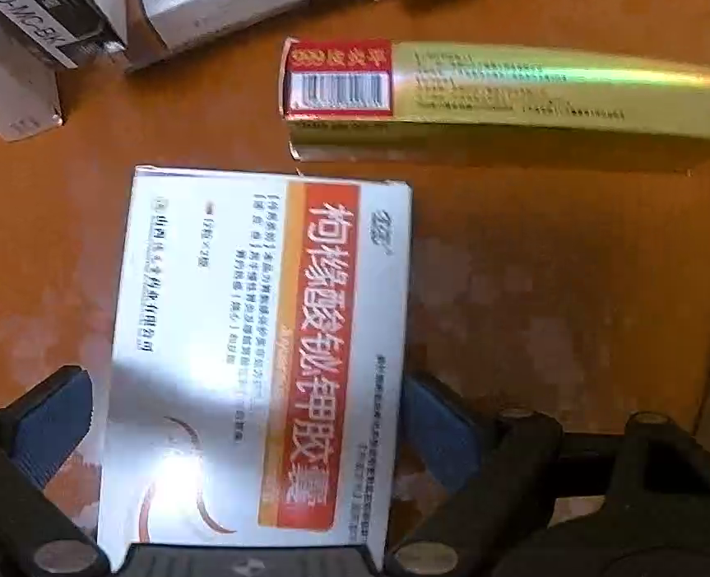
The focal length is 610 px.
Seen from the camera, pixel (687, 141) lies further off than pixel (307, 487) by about 0.03 meters.
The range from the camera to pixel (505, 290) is 0.18 meters.
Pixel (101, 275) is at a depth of 0.18 meters.
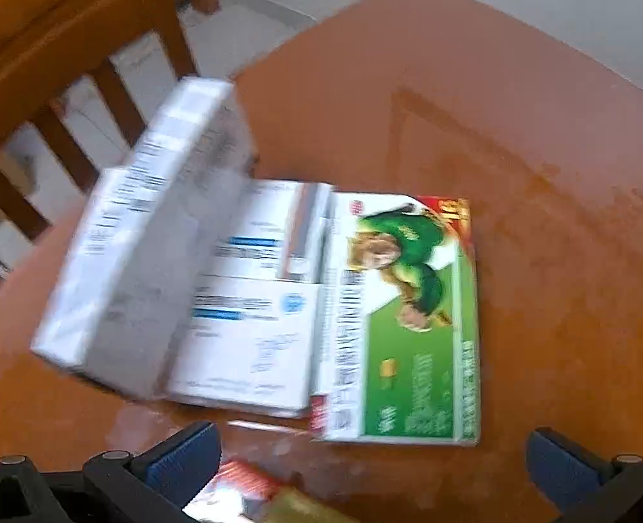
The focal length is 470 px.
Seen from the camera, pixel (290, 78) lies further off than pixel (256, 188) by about 0.11 meters.
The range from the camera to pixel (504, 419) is 0.23 meters.
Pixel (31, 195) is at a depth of 1.40 meters.
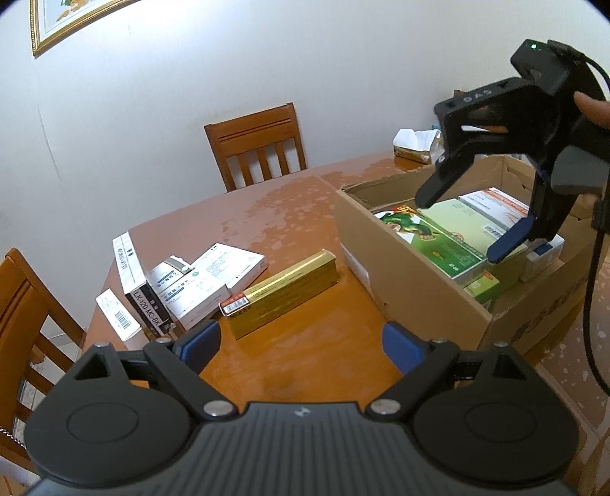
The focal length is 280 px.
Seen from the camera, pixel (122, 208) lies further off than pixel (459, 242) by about 0.84 meters.
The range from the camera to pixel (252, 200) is 0.59 meters.
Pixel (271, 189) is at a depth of 0.62 meters.
